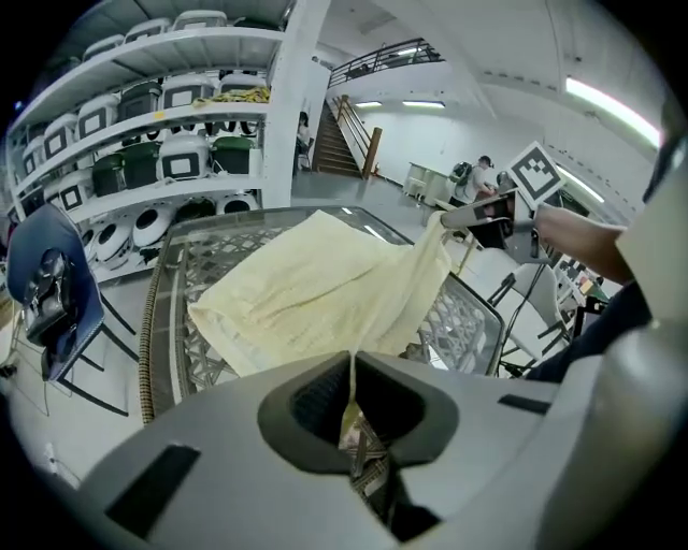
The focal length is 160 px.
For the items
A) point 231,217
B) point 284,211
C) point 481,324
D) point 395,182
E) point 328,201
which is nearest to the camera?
point 481,324

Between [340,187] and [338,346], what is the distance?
306.0 centimetres

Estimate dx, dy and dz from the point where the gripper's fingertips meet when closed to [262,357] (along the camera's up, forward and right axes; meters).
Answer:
(-0.035, 0.042, -0.097)

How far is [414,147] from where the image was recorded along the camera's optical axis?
11.069ft

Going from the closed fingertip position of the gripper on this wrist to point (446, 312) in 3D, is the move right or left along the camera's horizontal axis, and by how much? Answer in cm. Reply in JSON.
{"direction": "right", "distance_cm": 19.9}

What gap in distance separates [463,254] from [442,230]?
9.273 ft

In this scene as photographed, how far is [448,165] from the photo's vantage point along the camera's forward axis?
293.4 centimetres

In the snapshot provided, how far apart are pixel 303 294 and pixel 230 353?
0.120 meters

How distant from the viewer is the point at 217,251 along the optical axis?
28.1cm

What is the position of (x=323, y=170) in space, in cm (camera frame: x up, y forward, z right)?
(228.9, 317.6, -51.1)

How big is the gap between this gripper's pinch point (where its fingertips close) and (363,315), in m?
0.122

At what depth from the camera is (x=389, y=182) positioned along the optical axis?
4.284m

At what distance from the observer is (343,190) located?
2.619 metres

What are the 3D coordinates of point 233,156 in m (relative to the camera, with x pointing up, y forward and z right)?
(0.724, 0.741, -0.687)

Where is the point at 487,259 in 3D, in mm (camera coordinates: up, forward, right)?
(290, 2511, 2682)

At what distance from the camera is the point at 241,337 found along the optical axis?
0.158m

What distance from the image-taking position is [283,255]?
0.286 metres

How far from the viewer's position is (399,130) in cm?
344.7

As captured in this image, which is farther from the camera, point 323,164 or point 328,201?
point 323,164

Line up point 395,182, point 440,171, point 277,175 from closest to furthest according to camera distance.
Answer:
point 277,175 → point 440,171 → point 395,182

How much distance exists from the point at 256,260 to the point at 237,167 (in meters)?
0.993

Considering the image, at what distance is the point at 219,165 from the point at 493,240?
1.293 meters

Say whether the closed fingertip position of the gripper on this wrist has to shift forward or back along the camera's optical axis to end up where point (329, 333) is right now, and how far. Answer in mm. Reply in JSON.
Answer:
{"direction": "forward", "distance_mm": 85}

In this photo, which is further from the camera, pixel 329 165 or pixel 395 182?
pixel 395 182

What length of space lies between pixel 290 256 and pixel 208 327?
0.178 metres

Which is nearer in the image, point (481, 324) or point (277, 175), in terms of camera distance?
point (481, 324)

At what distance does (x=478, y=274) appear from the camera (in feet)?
6.454
